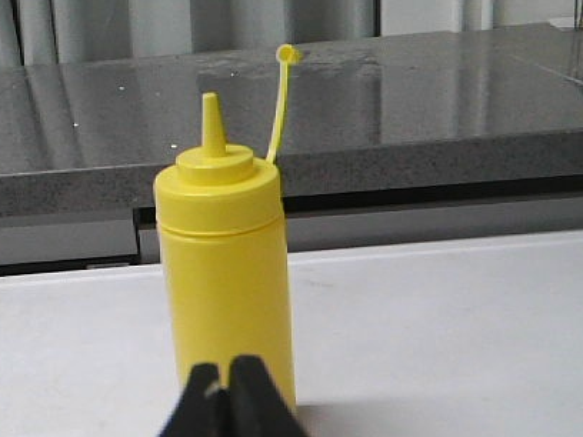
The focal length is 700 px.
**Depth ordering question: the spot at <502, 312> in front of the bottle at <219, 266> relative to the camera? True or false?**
False.

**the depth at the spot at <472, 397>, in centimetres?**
Approx. 43 centimetres.

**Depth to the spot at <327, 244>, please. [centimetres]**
Approx. 64 centimetres.

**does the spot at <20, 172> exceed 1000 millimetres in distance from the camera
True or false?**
False.

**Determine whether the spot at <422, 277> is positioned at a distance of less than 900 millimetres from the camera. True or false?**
True.

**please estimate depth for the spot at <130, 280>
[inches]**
Approx. 24 inches.

